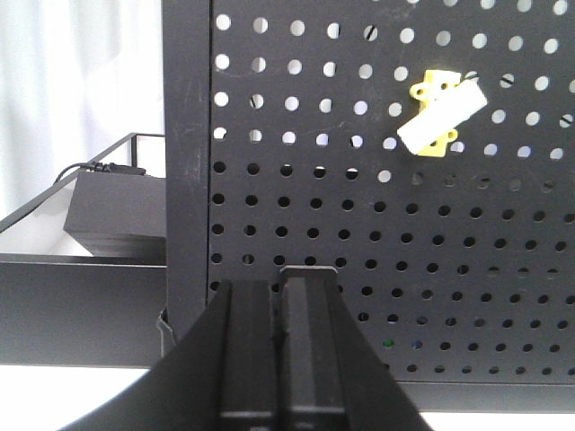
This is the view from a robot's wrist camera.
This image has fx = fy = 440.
Estimate how far the point at x=448, y=81 lies from the point at x=568, y=58 in the physical scene.
55 mm
Give me the range from the camera to the black box at x=118, y=216. Answer 'missing' if you can't see it.
267 mm
